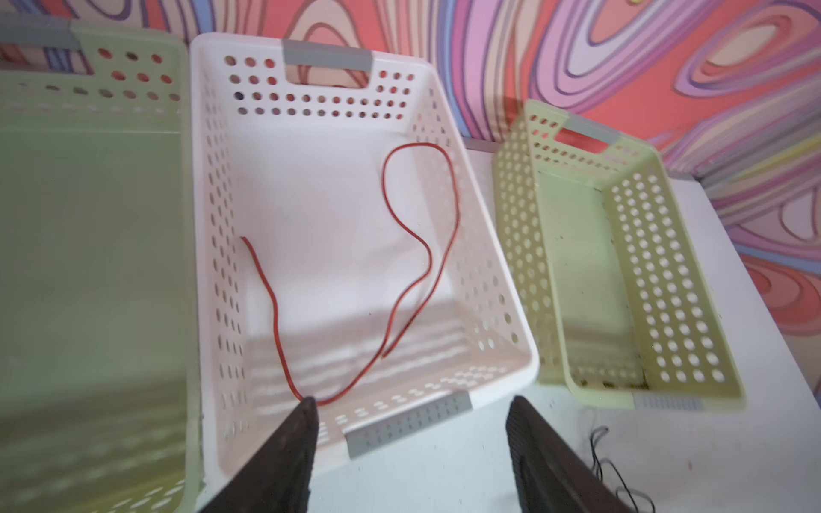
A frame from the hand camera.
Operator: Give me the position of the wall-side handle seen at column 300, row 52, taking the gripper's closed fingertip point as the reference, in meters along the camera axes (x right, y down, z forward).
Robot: [-0.098, -0.214, 0.157]
